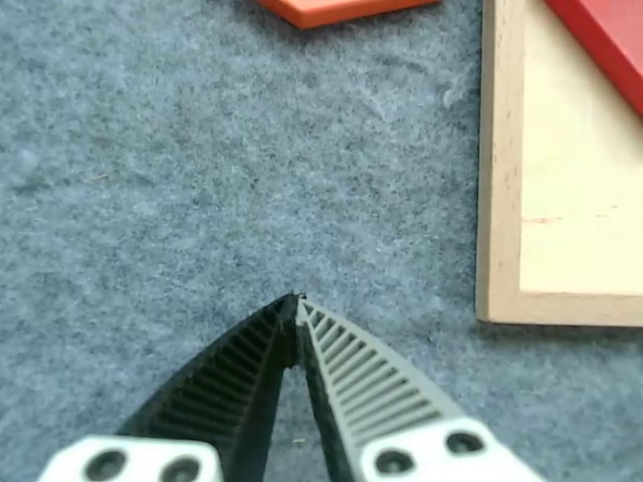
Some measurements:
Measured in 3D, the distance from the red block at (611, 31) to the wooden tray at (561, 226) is 5.8cm.
